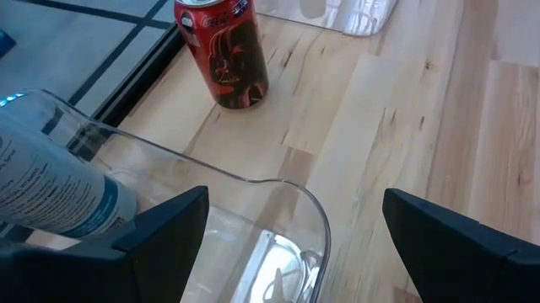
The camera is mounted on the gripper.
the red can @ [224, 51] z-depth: 23 centimeters.
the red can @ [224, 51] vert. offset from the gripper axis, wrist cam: Up: 6 centimeters.
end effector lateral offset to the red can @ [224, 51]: Left: 5 centimeters.
